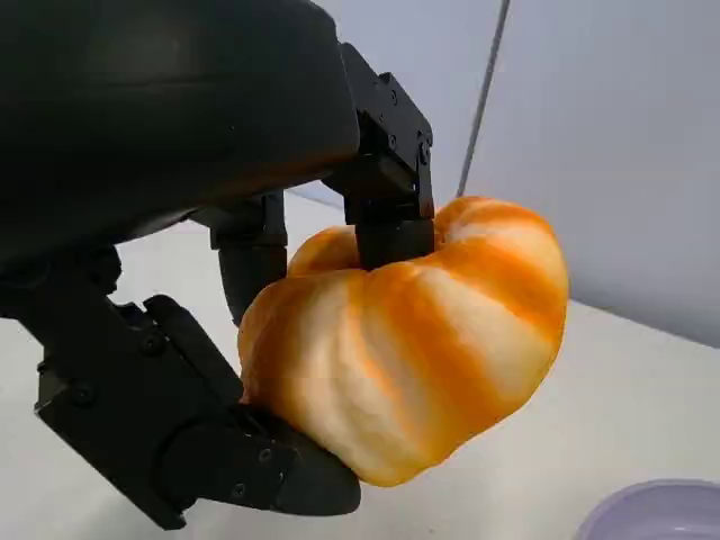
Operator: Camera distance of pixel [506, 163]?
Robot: Maybe 44.5 centimetres.
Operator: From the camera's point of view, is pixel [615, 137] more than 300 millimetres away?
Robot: yes
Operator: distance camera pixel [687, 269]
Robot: The camera is 40.4 centimetres from pixel [687, 269].
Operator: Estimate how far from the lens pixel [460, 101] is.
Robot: Somewhere near 44.4 centimetres.
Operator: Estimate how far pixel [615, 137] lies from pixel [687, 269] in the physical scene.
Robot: Approximately 14.1 centimetres.
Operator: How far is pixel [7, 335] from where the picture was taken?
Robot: Estimated at 27.8 centimetres.
